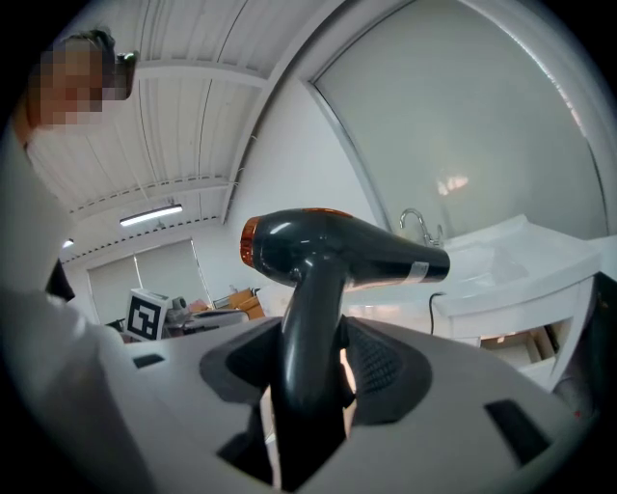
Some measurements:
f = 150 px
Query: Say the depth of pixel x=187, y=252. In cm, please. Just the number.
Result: 332.1
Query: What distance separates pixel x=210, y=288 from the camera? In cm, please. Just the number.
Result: 338.9
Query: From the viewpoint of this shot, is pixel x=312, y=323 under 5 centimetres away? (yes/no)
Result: No
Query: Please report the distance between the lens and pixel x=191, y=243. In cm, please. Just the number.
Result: 341.7
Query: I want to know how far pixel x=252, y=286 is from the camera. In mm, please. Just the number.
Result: 3668
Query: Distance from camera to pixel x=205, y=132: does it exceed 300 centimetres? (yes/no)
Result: No
